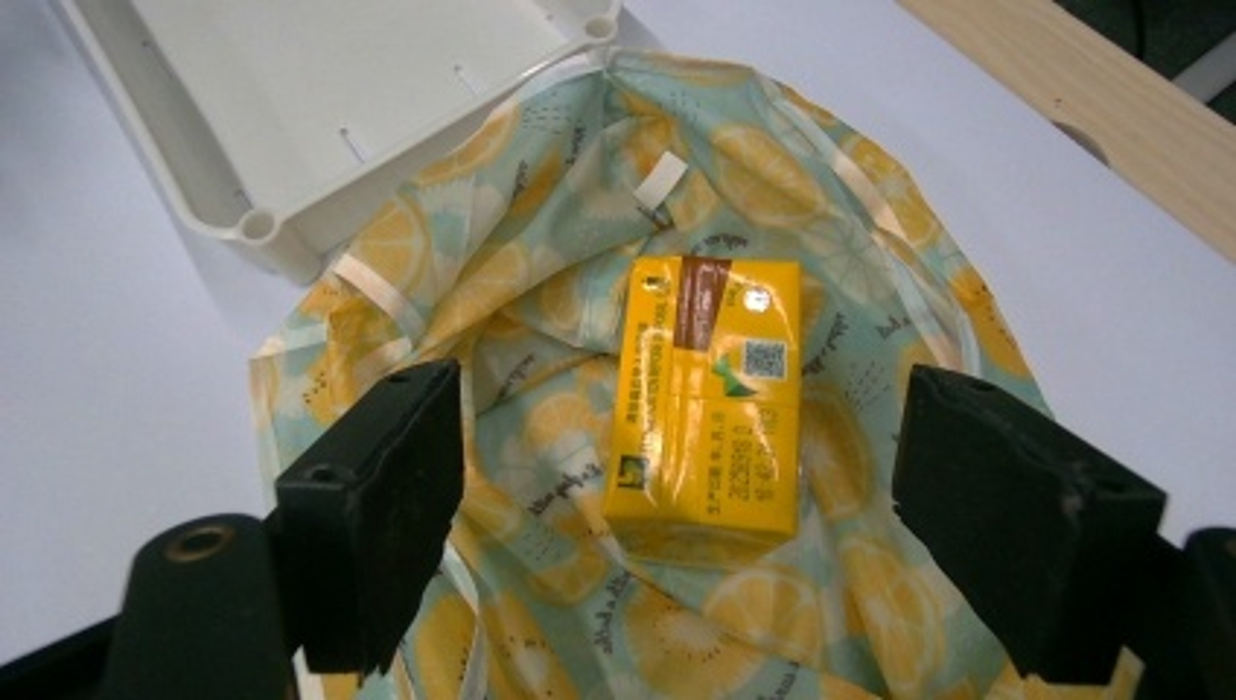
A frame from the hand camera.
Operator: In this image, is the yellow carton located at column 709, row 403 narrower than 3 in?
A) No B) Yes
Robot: B) Yes
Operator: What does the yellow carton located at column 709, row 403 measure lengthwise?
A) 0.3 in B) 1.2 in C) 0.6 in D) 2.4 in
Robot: D) 2.4 in
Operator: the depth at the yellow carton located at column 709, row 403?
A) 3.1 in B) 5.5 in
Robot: B) 5.5 in
